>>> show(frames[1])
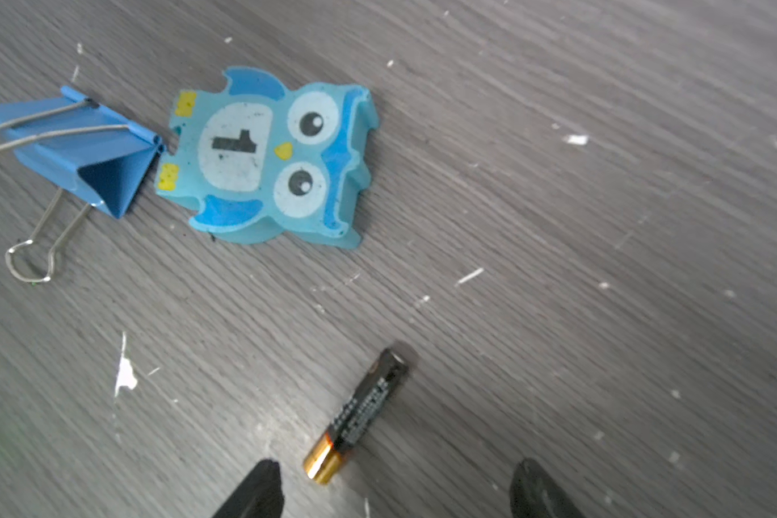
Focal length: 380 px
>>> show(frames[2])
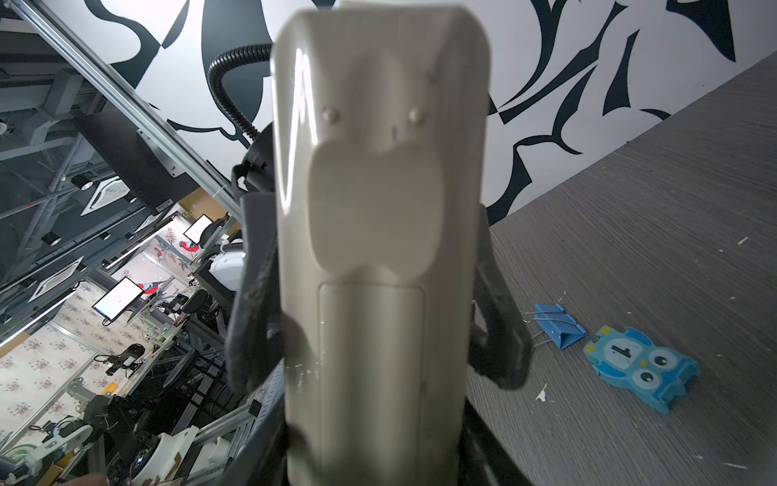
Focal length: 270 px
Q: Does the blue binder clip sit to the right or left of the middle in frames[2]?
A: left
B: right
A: B
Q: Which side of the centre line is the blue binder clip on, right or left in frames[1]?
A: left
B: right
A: A
